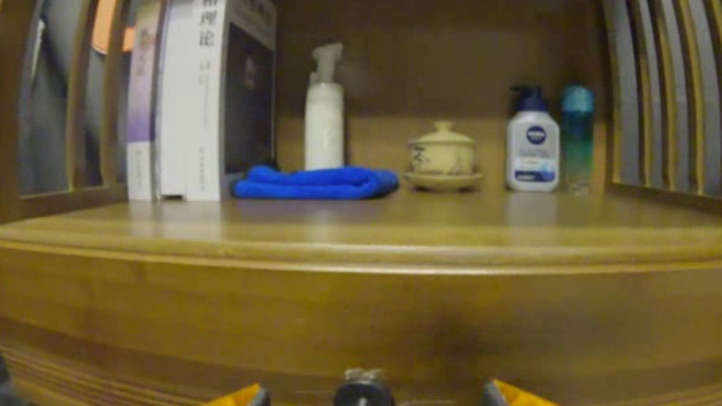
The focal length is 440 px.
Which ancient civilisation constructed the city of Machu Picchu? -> The Inca civilisation
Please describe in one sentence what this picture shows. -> The picture shows a wooden shelf holding upright books, a white pump bottle, a folded blue cloth, a lidded cup on a saucer, and two further bottles.
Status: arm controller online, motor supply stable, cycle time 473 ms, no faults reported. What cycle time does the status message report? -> 473 ms
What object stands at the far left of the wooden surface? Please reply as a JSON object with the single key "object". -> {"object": "books"}
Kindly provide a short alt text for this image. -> Books, bottles, a blue cloth and a lidded cup rest on a wooden shelf.
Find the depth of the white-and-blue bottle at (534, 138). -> 46.8 cm.
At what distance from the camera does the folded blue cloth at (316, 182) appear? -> 39.3 cm.
